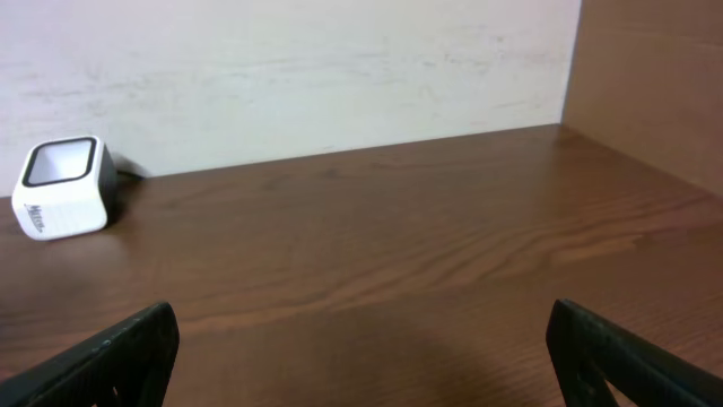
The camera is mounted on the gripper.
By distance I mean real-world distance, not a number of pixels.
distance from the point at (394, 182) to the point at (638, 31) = 15 inches.
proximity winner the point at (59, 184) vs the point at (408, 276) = The point at (408, 276).
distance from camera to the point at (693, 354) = 10 inches.
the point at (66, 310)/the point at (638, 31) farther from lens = The point at (638, 31).
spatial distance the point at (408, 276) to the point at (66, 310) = 12 inches.
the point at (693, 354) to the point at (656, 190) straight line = 10 inches.
